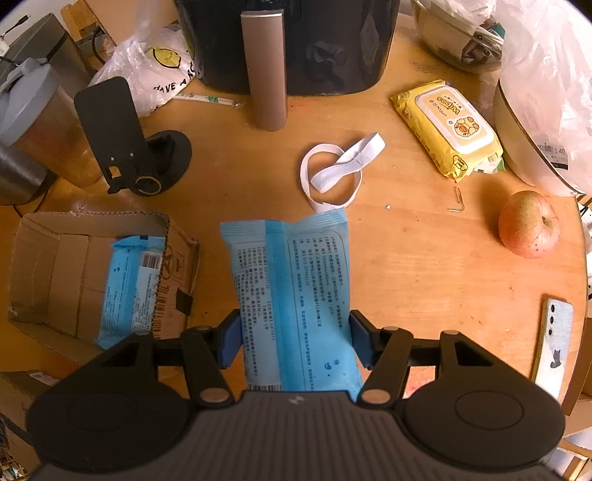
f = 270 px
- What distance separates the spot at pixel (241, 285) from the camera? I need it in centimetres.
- 13.6 centimetres
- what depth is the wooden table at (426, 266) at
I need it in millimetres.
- 253 millimetres
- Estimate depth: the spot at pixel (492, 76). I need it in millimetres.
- 326 millimetres
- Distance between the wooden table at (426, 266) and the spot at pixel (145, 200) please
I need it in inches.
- 12.3 inches
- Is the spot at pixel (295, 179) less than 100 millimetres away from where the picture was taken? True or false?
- False
